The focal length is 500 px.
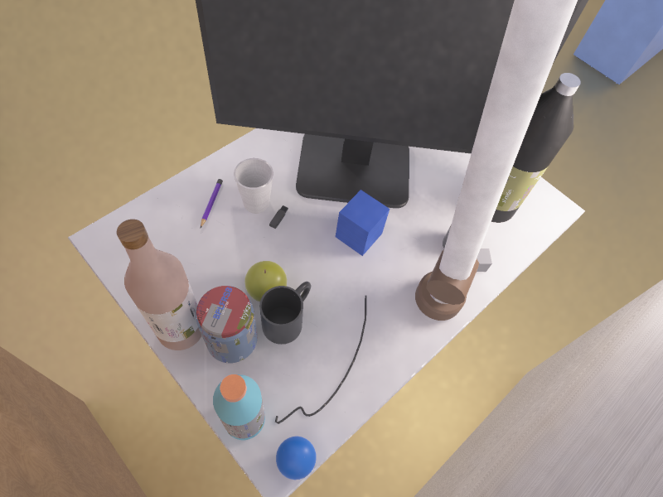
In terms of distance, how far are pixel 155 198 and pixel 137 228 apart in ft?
1.317

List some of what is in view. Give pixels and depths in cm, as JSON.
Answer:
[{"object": "bottle", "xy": [159, 288], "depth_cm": 63.0}, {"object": "mug", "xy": [283, 311], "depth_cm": 84.2}]

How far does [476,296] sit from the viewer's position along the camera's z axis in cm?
88.8

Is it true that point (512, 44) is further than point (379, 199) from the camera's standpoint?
No

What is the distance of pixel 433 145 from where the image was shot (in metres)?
0.924

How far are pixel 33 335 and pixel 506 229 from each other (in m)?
1.331

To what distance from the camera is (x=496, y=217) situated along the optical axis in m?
0.956

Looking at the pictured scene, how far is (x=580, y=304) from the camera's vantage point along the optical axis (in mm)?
1647

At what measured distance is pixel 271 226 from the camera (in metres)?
0.925

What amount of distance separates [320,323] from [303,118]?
36.2 centimetres

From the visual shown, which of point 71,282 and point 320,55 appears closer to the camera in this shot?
point 320,55

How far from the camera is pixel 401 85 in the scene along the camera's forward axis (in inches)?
31.92

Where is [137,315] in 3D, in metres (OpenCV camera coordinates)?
(-0.318, 0.109, 0.824)

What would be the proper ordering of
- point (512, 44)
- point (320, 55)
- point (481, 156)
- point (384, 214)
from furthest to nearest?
point (384, 214)
point (320, 55)
point (481, 156)
point (512, 44)

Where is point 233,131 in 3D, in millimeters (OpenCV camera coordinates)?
(-371, -443, 1903)

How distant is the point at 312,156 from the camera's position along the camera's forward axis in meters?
1.005

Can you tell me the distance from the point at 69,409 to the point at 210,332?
2.238ft

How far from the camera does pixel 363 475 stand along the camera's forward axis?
1341 mm
